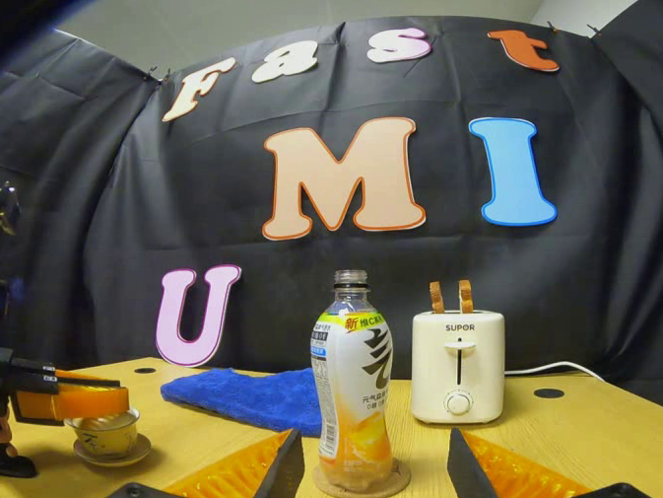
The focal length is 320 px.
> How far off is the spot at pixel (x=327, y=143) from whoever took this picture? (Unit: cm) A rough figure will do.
approx. 78 centimetres
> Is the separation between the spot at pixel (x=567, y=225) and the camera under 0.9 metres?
yep
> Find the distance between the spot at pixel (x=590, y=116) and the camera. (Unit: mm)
approx. 529 millimetres
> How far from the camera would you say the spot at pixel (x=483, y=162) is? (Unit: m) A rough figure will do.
approx. 0.62 metres
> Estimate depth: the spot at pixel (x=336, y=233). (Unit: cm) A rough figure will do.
approx. 71 centimetres
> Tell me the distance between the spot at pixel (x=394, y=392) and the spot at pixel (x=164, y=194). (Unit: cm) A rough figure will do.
approx. 98 centimetres
